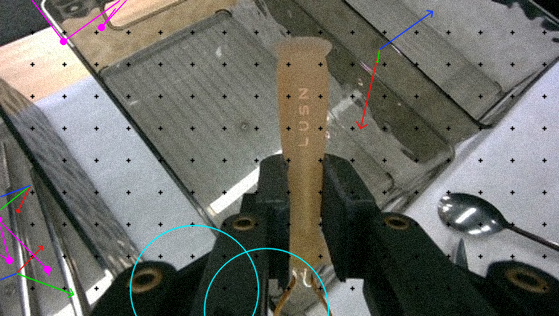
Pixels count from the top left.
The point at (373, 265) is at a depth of 7 centimeters.
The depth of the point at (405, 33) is 33 centimeters.
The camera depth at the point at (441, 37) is 33 centimeters.
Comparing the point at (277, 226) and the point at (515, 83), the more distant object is the point at (515, 83).
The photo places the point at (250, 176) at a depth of 24 centimeters.
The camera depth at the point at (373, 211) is 7 centimeters.
